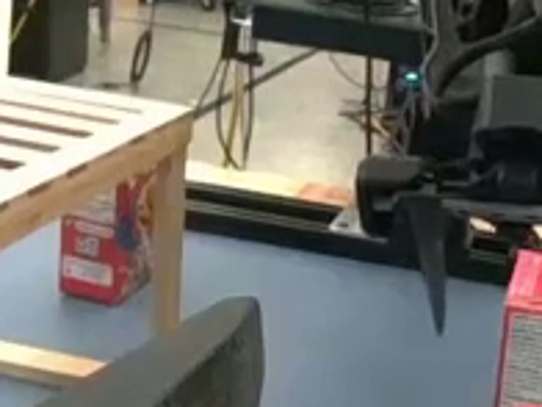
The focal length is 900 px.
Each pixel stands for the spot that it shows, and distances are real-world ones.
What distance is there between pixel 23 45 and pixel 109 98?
13.283 feet

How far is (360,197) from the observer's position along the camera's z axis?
0.53 m

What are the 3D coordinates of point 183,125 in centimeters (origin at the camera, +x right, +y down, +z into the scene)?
(-4.3, -4.1, 48.3)

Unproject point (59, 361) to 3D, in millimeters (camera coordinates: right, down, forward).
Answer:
(-119, 91, 553)

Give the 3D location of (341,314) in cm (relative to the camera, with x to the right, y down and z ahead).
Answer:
(5.3, 8.0, 64.9)

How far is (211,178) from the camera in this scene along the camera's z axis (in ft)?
2.87

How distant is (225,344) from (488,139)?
41.9 centimetres

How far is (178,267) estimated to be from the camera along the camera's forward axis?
50.9 centimetres

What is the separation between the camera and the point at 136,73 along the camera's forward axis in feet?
15.11

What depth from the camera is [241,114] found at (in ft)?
4.80

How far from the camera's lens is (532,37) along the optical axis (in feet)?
1.64

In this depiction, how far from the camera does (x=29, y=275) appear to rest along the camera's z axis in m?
0.68

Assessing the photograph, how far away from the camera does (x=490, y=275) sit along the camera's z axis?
2.344ft

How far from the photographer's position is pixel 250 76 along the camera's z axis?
1371mm

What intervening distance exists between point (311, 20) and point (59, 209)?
0.84m
